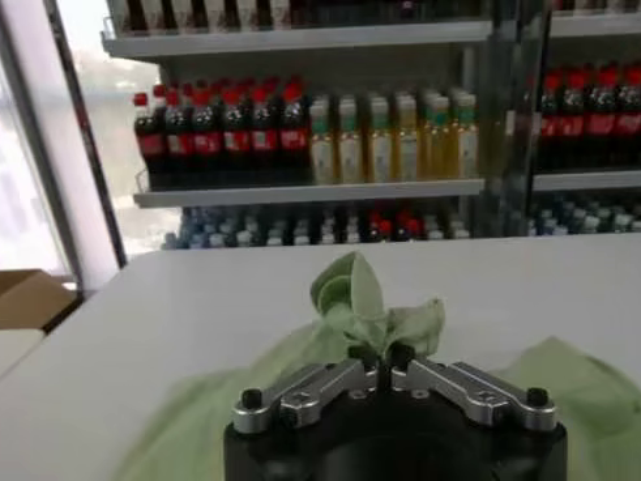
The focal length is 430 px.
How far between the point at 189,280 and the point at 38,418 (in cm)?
21.7

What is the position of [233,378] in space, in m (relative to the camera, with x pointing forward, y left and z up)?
(0.325, 0.065, -0.103)

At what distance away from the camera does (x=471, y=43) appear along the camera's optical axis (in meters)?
1.25

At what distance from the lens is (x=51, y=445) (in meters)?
0.32

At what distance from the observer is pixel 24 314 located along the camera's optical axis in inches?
69.33

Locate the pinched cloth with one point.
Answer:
(366, 299)

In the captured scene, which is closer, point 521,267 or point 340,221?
point 521,267

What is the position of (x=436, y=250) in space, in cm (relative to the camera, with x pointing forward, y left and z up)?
(55.0, -15.2, -1.3)

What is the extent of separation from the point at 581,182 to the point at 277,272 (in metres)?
0.89

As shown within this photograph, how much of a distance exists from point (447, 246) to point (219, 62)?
3.454 ft

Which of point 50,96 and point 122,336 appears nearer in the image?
point 122,336

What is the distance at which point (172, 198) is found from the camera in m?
1.12

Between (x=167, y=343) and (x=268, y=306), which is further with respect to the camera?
(x=268, y=306)

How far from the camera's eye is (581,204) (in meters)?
1.21

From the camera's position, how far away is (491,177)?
1008 millimetres

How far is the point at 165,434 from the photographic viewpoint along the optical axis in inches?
11.79

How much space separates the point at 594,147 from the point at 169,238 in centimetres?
115.6

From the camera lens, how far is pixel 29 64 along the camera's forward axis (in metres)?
1.67
